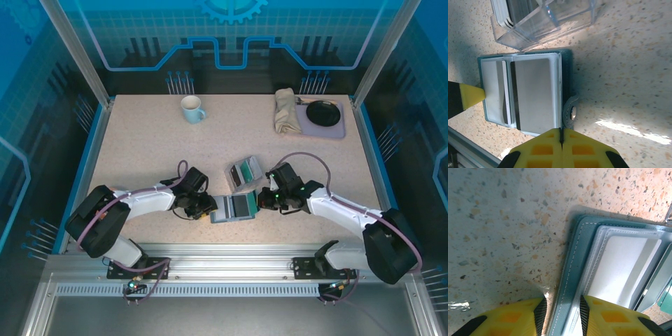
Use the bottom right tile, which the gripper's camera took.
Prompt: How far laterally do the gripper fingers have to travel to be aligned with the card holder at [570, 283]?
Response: Roughly 0.5 cm to the right for the card holder at [570, 283].

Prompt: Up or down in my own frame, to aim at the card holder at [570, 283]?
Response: Up in the wrist-cam view.

